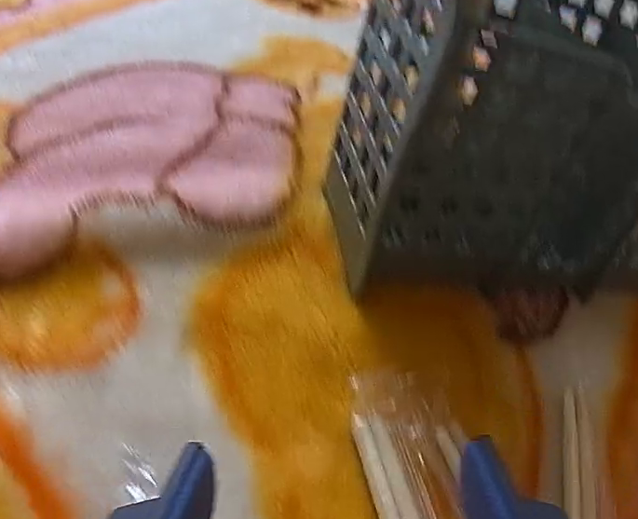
Input: Need to know if the point at 184,53 is further from the camera than the point at 444,254.
Output: yes
Input: What's the camera depth reading for the point at 497,126, in millimetres? Digits only.
Output: 162
Input: Checking: how far is the point at 61,242 from my camera right now, in millimetres? Digits only.
Output: 185
Input: Am I right that the point at 255,460 is closer to the camera than the point at 126,278, or not?
Output: yes
Input: At what distance from the camera does the point at 315,48 appear, in millimetres? Digits only.
Output: 351
